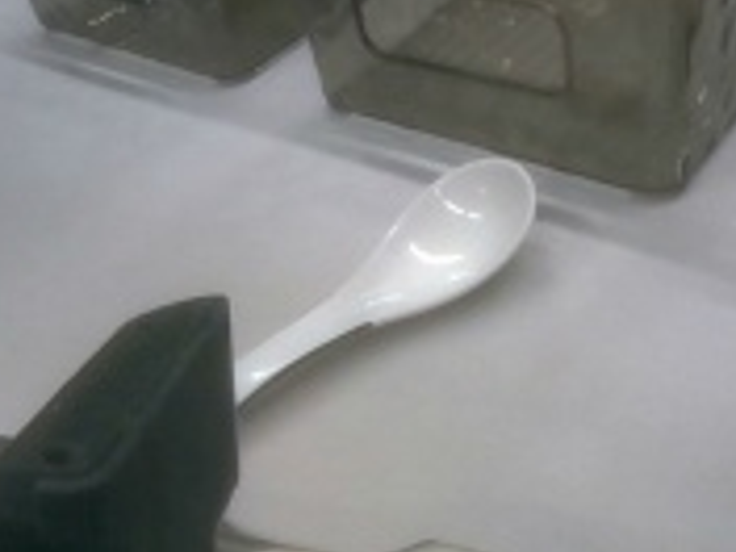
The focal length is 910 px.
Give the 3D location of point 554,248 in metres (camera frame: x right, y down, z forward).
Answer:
(0.058, -0.008, 0.278)

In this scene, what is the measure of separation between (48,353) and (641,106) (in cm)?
19.6

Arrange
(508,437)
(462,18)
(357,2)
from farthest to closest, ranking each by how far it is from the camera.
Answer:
(357,2) > (462,18) > (508,437)

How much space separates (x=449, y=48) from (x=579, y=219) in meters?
0.071

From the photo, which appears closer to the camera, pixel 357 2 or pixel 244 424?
pixel 244 424

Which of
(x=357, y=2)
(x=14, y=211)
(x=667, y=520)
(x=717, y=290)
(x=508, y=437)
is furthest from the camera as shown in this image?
(x=14, y=211)

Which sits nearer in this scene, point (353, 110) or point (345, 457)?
point (345, 457)

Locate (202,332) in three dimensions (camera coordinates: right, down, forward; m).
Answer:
(-0.016, 0.005, 0.088)

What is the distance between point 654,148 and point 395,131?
0.348 ft

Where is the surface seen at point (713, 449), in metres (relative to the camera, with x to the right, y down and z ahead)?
(0.083, 0.042, 0.213)

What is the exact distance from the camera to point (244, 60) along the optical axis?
39.2 centimetres

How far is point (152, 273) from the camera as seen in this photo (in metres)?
0.309

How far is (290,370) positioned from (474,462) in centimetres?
6.0

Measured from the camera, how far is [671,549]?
19.6 cm

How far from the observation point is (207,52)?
391 mm

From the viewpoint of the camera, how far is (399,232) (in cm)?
28.3

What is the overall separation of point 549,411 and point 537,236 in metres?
0.070

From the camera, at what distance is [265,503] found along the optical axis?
229 mm

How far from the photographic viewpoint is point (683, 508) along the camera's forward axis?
0.668 ft

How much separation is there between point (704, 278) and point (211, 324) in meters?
0.199

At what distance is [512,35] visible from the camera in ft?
0.916

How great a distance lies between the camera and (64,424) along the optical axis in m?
0.073

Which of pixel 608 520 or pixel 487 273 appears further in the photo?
pixel 487 273
